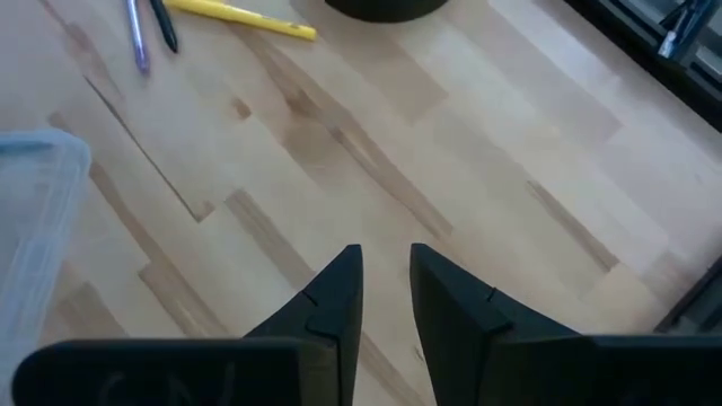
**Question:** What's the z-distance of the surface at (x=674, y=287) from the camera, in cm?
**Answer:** 26.9 centimetres.

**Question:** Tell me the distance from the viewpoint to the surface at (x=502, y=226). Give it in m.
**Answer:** 0.280 metres.

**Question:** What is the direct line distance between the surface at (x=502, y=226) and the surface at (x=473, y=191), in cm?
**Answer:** 3.4 centimetres.

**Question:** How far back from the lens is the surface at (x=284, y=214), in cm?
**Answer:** 28.3 centimetres.

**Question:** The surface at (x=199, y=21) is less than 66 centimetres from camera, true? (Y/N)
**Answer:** Y.

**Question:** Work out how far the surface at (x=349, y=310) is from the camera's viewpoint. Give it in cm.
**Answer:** 6.8 centimetres.

